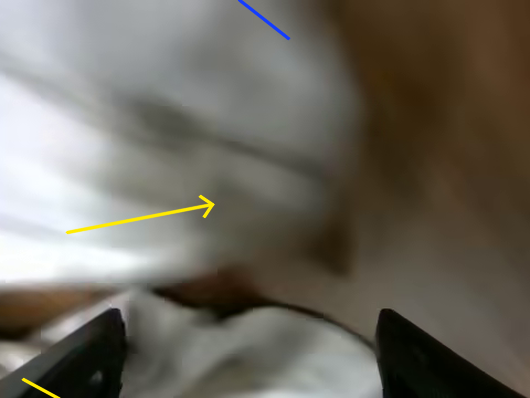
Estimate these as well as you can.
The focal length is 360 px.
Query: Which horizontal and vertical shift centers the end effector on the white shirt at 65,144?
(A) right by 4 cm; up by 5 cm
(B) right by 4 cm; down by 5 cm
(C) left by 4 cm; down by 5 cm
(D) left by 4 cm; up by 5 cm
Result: (D)
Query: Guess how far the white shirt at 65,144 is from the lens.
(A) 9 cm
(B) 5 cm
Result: (A)
